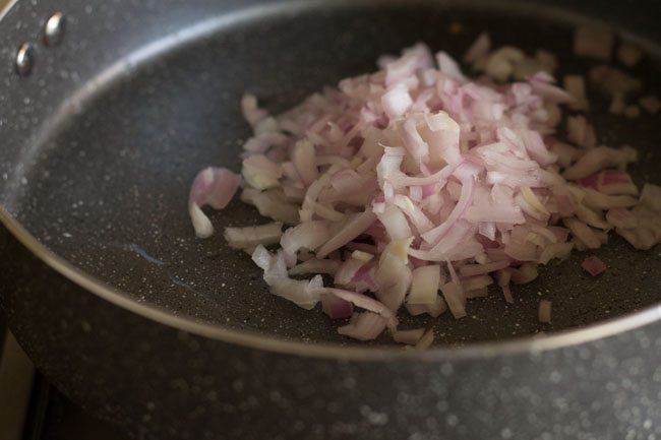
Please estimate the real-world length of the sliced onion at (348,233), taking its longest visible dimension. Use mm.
About 19 millimetres.
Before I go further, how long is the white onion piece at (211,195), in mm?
About 22 millimetres.
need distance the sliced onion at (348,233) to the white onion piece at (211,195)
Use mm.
About 51 millimetres.
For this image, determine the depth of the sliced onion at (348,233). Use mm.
About 366 millimetres.
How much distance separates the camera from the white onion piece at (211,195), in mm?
About 395 millimetres.
